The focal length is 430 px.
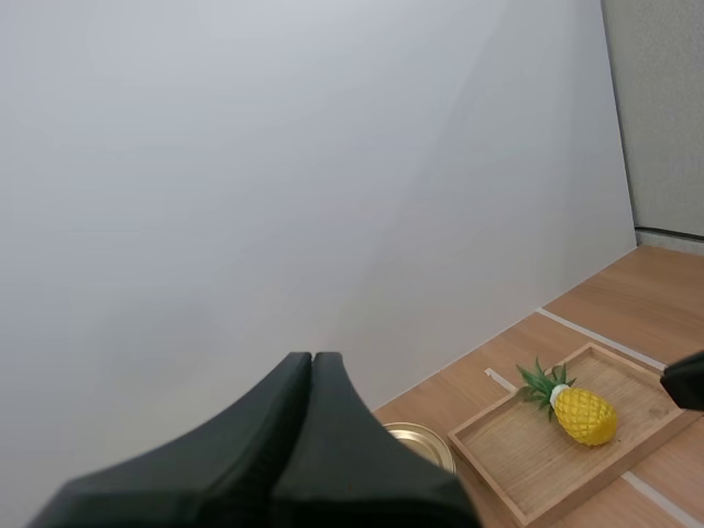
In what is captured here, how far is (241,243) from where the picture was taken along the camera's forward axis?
1.855 ft

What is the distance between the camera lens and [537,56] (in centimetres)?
65.4

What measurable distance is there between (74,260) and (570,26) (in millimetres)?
777

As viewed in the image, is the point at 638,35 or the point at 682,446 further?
the point at 638,35

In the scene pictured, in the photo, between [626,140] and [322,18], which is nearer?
[322,18]

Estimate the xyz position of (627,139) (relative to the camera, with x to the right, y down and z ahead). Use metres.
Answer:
(0.479, -0.218, 0.756)

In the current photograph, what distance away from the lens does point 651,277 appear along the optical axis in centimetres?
74.2

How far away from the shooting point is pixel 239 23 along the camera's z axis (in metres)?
0.50

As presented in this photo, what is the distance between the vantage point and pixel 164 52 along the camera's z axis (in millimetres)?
481

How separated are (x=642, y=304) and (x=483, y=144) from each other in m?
0.37

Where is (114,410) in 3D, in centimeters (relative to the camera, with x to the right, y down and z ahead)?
(-32.6, 20.0, 56.5)

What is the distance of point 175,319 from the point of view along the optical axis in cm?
56.1

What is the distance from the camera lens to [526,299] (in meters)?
0.78

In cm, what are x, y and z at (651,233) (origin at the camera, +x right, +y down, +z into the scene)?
(55.9, -5.2, 80.9)

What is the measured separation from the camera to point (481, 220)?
69.5cm

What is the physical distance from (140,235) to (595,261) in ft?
2.55

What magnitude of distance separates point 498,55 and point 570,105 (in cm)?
16.4

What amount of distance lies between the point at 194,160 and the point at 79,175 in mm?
125

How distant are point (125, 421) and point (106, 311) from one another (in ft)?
0.53

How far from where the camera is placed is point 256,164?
0.55m

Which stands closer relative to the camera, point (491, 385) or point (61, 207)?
point (61, 207)
